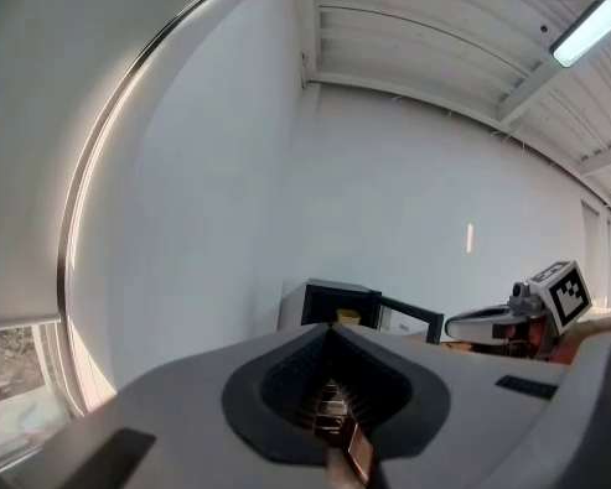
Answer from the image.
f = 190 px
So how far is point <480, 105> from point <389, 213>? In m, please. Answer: 1.66 meters.
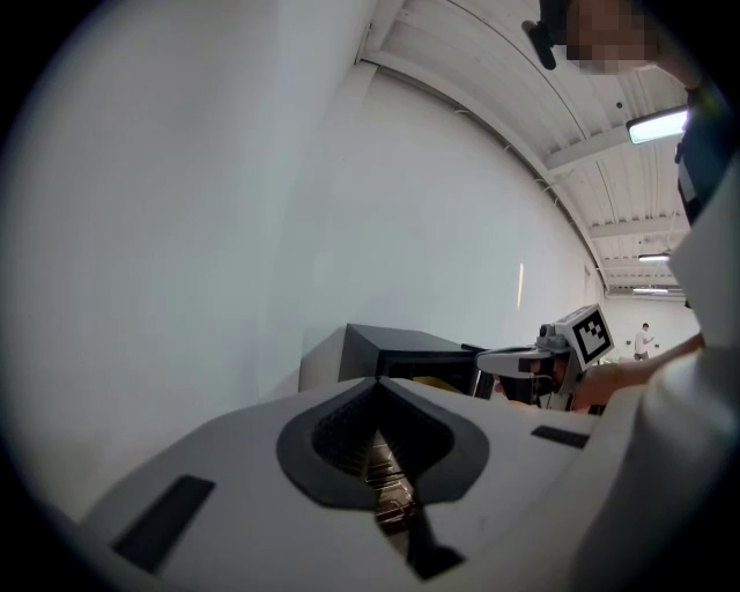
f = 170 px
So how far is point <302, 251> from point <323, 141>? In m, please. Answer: 0.56 meters.
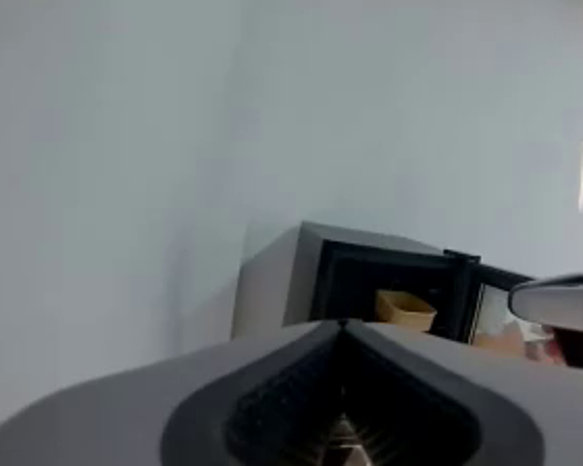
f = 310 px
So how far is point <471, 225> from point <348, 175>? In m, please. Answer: 0.54 meters.
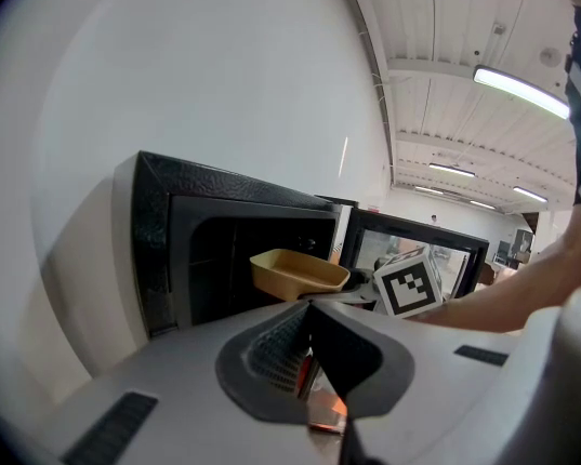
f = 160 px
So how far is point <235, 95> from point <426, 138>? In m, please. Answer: 4.05 meters.
